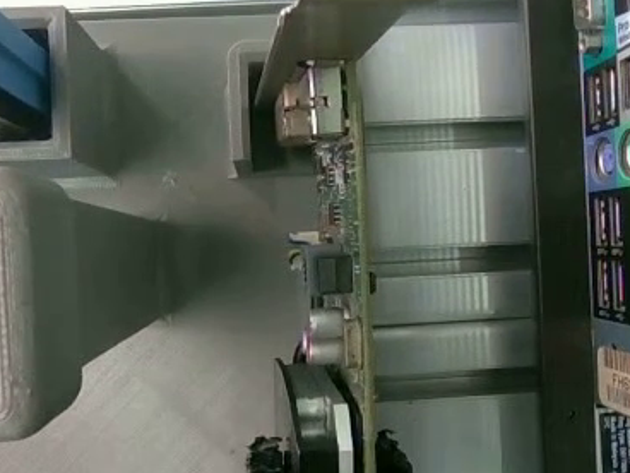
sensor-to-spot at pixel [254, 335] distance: 8.2 inches
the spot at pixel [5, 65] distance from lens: 5.7 inches
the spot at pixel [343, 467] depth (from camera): 5.2 inches
